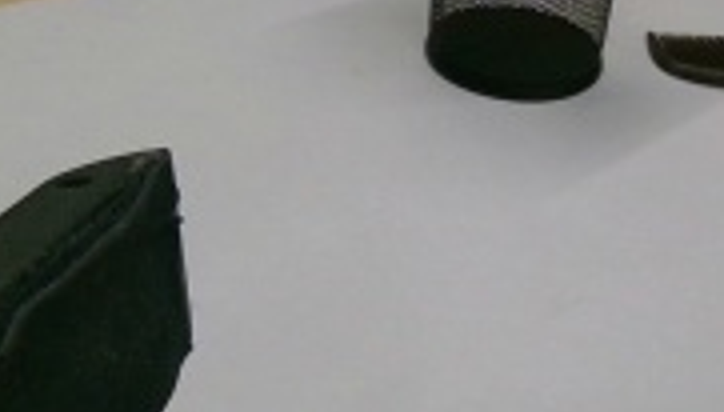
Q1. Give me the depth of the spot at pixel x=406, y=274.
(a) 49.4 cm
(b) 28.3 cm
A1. b

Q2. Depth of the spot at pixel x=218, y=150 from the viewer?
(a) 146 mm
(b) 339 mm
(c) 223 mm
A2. b

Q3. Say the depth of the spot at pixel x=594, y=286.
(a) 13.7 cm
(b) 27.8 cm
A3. b

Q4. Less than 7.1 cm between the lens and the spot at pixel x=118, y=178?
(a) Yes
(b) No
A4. b

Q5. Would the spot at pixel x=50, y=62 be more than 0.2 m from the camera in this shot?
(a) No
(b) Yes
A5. b

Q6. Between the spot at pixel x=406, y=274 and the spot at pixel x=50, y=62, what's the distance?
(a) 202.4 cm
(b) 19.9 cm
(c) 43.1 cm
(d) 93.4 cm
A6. b

